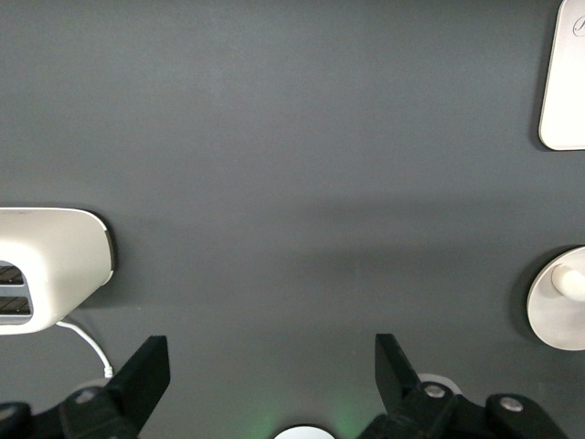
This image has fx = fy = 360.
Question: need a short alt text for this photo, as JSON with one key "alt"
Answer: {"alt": "White toaster and other white items around the edges of a grey surface, with black gripper fingers at the bottom"}

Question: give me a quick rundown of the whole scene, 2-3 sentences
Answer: A plain grey surface is seen from above, mostly empty in the middle. A white toaster with a cord is on the left, a white rounded-corner item and a round white piece with a knob are on the right, and part of a white round item shows at the bottom. Black gripper fingers reach in from the bottom edge.

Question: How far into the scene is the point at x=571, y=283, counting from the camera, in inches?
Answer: 22.2 inches

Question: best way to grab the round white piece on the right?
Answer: Pinch it by the raised knob.

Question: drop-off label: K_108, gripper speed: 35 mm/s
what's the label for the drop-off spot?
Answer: K_108

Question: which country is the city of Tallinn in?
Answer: Tallinn is in Estonia.

